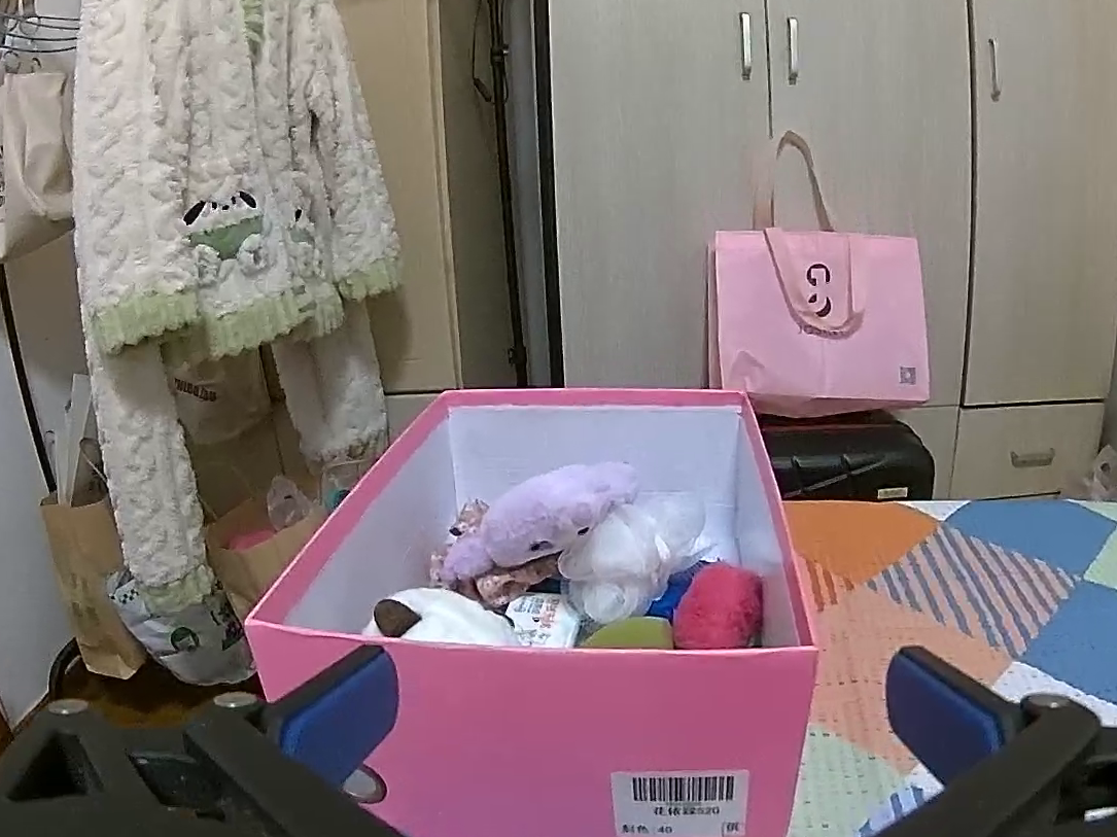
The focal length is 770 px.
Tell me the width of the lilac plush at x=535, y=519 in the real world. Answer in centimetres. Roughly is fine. 4
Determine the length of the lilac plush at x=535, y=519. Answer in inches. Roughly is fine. 4
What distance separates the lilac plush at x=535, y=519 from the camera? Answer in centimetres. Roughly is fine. 39
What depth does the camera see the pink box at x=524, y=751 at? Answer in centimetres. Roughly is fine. 26
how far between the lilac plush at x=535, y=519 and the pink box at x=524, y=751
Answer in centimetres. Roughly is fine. 15
